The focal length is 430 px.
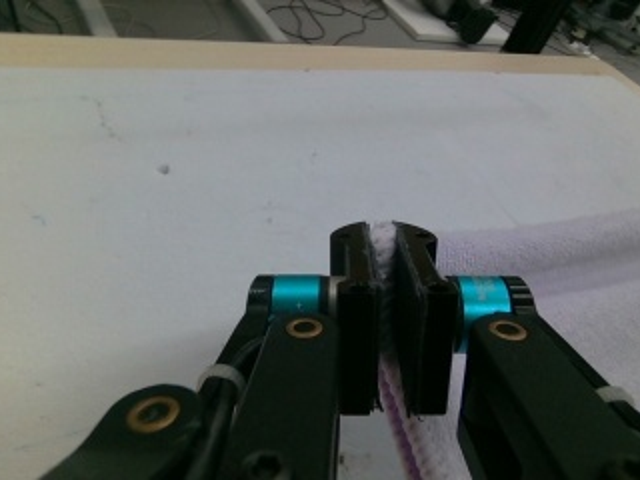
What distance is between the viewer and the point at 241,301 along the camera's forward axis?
178mm

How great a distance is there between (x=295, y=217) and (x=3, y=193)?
0.125 meters

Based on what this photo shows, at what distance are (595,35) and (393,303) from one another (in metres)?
3.652

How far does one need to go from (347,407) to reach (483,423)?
2.5 cm

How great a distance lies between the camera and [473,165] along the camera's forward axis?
28.7cm

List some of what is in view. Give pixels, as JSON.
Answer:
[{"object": "cloth", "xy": [383, 301]}]

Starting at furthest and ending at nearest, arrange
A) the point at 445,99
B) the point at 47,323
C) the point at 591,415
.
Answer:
the point at 445,99
the point at 47,323
the point at 591,415

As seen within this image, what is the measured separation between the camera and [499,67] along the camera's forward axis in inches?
17.21

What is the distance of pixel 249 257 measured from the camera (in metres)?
0.194

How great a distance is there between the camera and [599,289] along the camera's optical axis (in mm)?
233

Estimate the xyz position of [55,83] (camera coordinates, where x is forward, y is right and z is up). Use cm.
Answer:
(24.0, -14.5, 8.6)

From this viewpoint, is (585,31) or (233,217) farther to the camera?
(585,31)

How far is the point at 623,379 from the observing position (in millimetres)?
196

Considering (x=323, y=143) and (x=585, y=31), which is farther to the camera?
(x=585, y=31)

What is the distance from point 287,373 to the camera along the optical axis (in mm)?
61

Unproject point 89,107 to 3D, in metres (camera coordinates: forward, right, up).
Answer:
(0.234, -0.123, 0.071)

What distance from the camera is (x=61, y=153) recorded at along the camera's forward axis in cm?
20.8

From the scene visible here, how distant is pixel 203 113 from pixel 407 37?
201.8 centimetres
